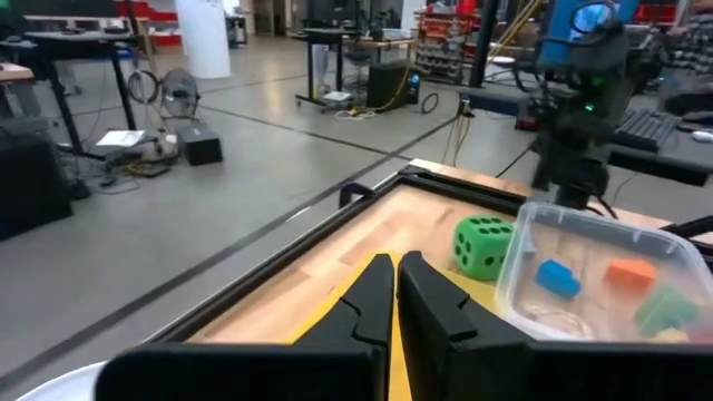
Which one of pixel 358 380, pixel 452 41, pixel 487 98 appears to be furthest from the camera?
pixel 452 41

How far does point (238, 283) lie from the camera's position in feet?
1.733

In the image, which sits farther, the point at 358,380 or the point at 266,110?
the point at 266,110

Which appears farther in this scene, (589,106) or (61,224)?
(61,224)

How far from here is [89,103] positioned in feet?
14.078

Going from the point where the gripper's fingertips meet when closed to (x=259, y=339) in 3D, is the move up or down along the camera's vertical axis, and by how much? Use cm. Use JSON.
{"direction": "down", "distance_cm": 15.3}

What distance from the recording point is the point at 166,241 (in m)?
2.196

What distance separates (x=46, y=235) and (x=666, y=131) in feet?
10.214

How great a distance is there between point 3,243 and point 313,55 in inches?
154.98

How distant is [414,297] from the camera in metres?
0.078

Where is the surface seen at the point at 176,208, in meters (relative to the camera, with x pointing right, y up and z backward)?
(-1.302, -0.036, -2.551)

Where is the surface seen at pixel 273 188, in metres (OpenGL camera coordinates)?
(-0.685, 0.118, -2.863)

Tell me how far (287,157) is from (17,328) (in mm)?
2258

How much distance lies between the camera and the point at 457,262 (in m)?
0.587

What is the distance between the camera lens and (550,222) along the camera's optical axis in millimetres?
505

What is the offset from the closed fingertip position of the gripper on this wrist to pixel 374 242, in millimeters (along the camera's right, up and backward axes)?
(17, -51, -551)

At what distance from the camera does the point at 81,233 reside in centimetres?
223.8

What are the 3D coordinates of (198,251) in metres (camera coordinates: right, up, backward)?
(-0.953, -0.281, -2.127)

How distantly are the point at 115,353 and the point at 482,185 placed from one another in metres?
1.600

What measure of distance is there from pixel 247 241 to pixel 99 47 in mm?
2174

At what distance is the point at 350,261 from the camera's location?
60.7cm

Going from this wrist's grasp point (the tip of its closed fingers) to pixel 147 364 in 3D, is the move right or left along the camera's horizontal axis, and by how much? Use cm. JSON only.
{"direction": "left", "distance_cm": 3.1}

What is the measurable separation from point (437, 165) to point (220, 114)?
4262 mm

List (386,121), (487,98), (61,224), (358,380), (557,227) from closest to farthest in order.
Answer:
(358,380)
(557,227)
(487,98)
(61,224)
(386,121)

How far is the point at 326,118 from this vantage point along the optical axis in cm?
463.4

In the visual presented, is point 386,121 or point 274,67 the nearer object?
point 386,121

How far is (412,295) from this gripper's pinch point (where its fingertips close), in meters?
0.029
